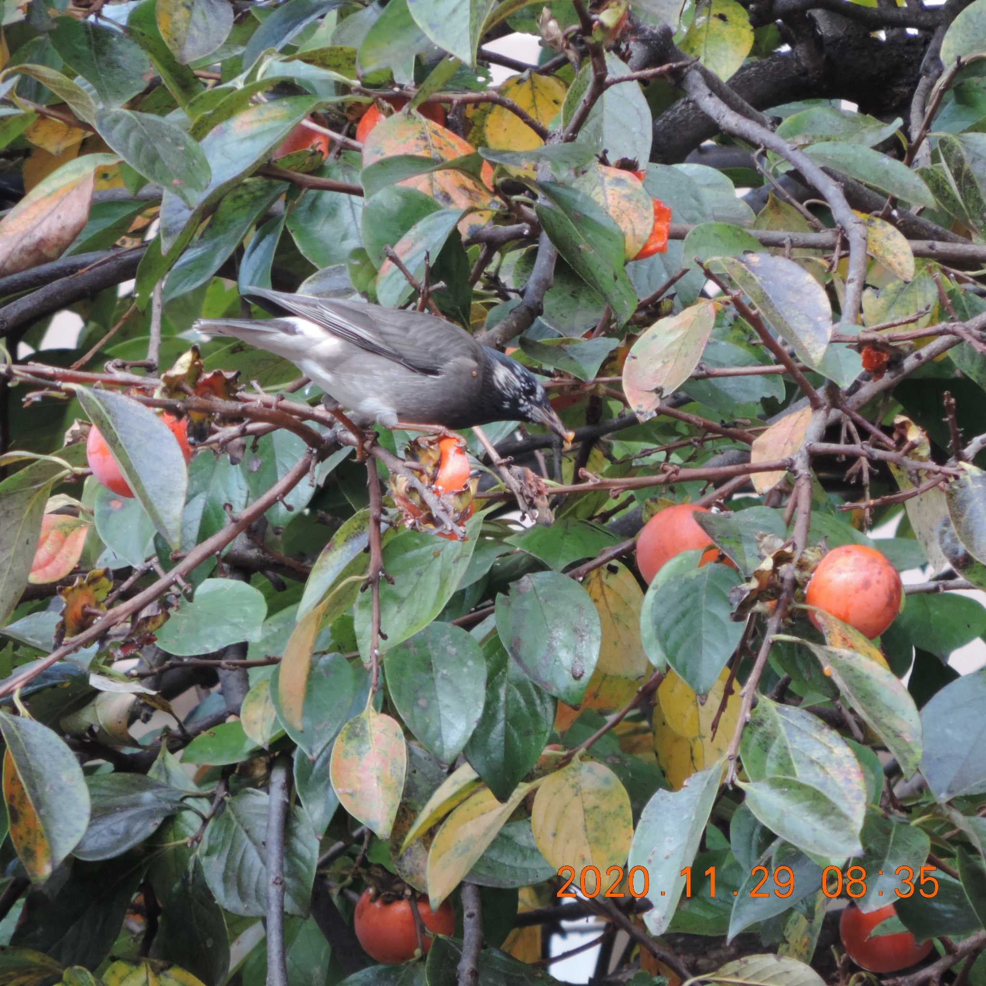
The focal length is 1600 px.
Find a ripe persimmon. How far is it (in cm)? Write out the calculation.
Location: (110, 463)
Opposite edges: (91, 468), (188, 431)
Apparent size = sqrt((188 - 91)**2 + (468 - 431)**2) = 104 px
Actual size ~ 6.2 cm
Distance from the camera = focal length * actual size / apparent size = 1600 * 6.2 / 104 = 95.4 cm
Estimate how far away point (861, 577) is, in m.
0.883
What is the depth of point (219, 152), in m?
1.041
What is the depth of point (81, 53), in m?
1.144
